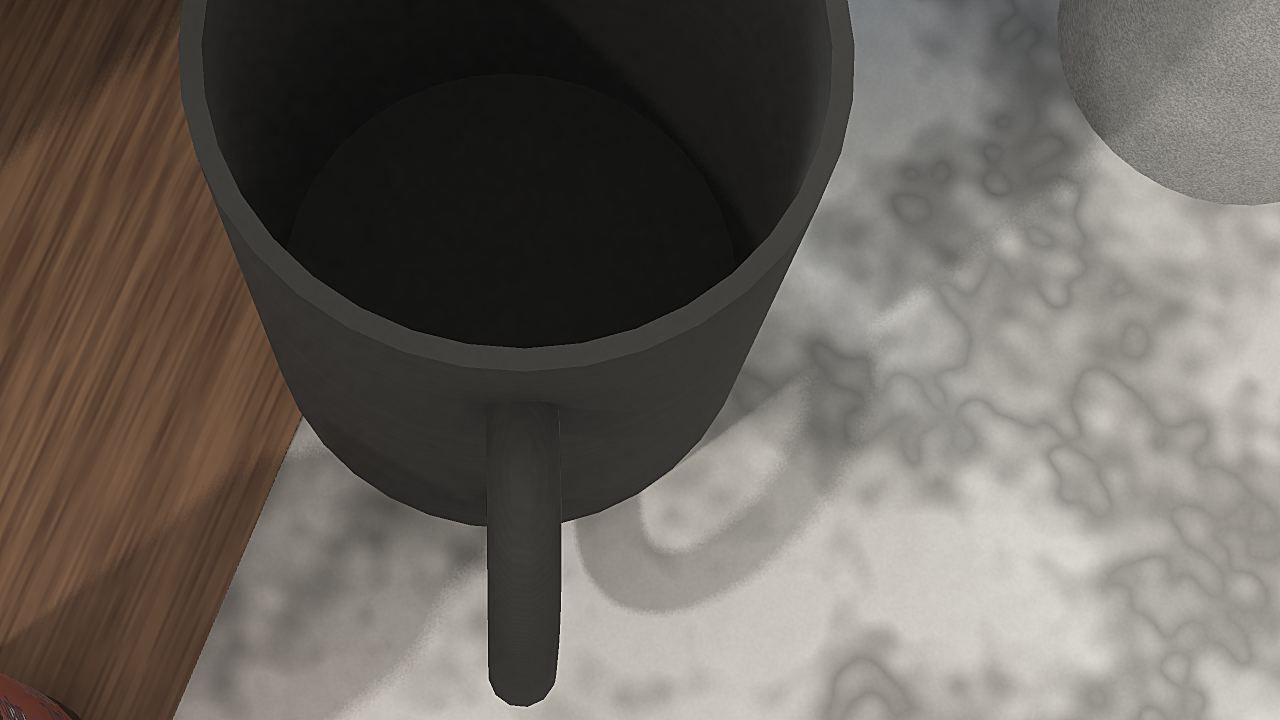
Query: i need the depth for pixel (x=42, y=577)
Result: 34.7 cm
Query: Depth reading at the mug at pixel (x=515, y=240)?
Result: 36.5 cm
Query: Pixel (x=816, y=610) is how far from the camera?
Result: 35.6 cm
